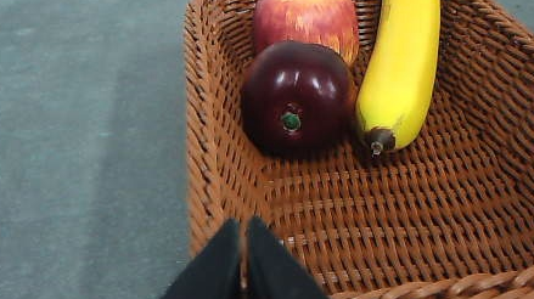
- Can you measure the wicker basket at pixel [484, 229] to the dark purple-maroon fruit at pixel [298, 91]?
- approx. 0.112 m
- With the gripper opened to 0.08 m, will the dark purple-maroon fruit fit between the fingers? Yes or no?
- yes
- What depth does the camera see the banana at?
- approx. 0.297 m
